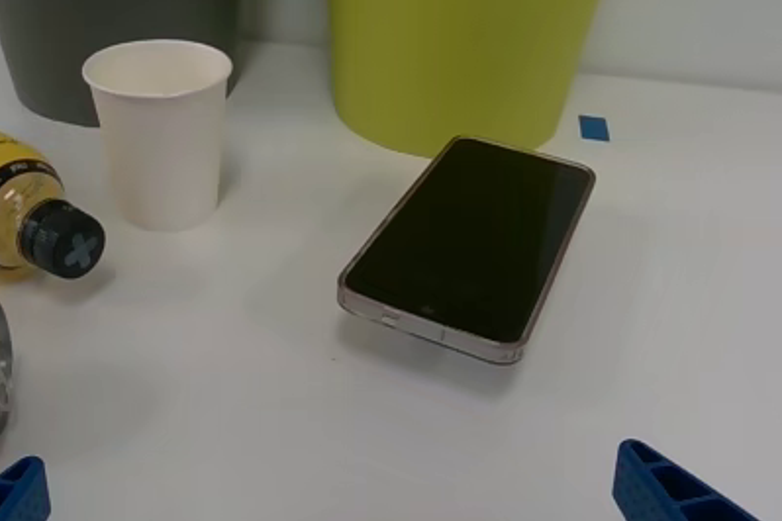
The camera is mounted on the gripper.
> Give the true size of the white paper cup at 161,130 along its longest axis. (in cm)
10.0 centimetres
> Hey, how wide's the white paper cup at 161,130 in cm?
6.1 centimetres
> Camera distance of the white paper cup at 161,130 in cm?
36.3 centimetres
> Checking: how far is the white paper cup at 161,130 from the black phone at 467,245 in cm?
15.2 centimetres
